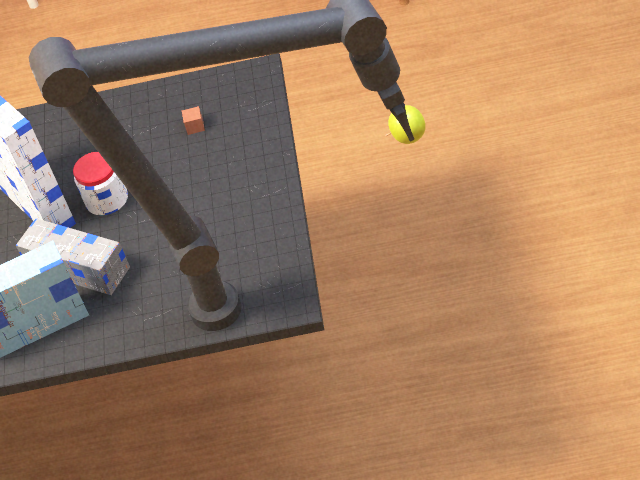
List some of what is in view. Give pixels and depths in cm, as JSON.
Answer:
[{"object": "cube", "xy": [193, 120], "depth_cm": 289.6}]

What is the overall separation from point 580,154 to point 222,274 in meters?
1.27

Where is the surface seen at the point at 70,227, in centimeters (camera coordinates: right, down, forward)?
(-48.2, -2.4, 281.2)

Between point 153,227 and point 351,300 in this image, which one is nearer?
point 153,227

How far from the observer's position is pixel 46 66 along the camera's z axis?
2.08 m

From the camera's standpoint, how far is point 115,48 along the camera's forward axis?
212.2cm

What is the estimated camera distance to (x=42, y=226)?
272.4 cm

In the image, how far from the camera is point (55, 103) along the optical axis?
82.96 inches

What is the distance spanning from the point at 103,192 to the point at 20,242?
0.18m

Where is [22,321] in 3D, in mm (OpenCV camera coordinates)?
(-531, 146, 2598)

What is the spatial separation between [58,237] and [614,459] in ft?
4.08

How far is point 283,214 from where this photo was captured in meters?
2.74

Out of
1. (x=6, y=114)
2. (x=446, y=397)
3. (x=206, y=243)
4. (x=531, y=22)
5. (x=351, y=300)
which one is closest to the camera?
(x=206, y=243)

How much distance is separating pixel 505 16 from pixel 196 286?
69.04 inches

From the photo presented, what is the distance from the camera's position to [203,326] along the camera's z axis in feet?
8.47

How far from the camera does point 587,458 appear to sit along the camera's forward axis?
305.6 cm

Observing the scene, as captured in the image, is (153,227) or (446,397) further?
(446,397)

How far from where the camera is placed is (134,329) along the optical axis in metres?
2.62
